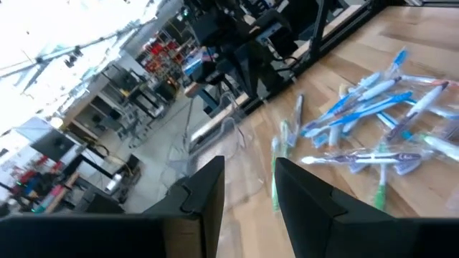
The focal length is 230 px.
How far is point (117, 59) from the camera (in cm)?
569.9
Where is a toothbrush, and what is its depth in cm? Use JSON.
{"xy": [429, 97], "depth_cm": 33.6}
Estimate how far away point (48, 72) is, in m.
5.02
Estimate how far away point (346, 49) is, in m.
0.63
